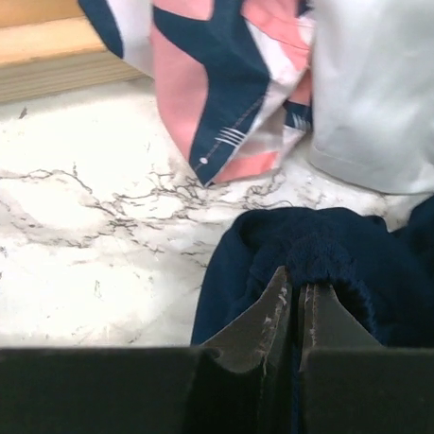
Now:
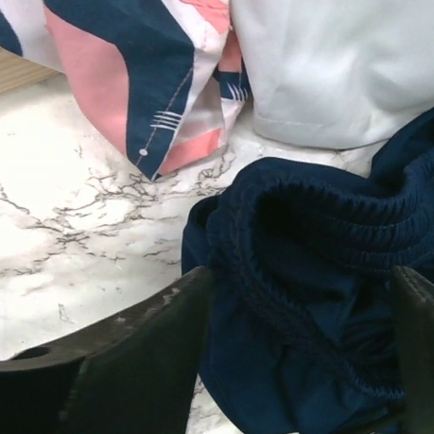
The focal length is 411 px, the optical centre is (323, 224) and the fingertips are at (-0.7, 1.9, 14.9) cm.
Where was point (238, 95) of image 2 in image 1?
[301, 126]
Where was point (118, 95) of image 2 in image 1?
[194, 107]
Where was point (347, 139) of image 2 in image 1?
[393, 185]
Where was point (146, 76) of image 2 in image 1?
[222, 95]
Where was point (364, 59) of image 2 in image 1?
[427, 115]
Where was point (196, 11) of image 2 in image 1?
[280, 48]
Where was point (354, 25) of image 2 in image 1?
[422, 81]
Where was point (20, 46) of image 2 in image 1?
[122, 51]
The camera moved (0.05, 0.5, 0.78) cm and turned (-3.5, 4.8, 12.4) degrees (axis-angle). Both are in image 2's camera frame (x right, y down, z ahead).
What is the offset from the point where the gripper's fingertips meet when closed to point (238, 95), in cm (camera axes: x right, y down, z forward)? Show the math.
Match in image 1: (301, 126)
Lens distortion: small
Without the rotation = (301, 126) rotated by (3.5, -4.8, -12.4) degrees = (242, 109)
Disparity in y = 109 - 95 = 14 px
Pixels from centre = 109 - 224 = -115 px
Depth = (focal length * move down - pixels from centre * move ahead) / disparity = (411 * 0.5 - (-115) * 0.78) / 14 = (205.5 - (-89.7)) / 14 = 295.2 / 14 = 21.1 cm
Right of the camera = (x - centre x) * depth / focal length = (238 - 323) * 21.1 / 411 = -4.4 cm
Down from the camera = (y - centre y) * depth / focal length = (95 - 224) * 21.1 / 411 = -6.6 cm
From the fingertips = (right, down, depth) - fingertips = (-4.4, -6.6, 21.1) - (-0.7, 1.9, 14.9) = (-3.7, -8.5, 6.2) cm
Between the fingers? no
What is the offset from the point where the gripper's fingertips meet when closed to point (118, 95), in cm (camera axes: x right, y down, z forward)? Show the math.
Match in image 1: (194, 107)
Lens distortion: small, but the shift is too small to rely on once the turn is undone
Depth by eye ≈ 17.8 cm
Right of the camera ≈ -9.0 cm
Down from the camera ≈ -5.7 cm
From the fingertips = (right, down, depth) - fingertips = (-9.0, -5.7, 17.8) - (-0.7, 1.9, 14.9) = (-8.3, -7.6, 2.9) cm
Between the fingers? no
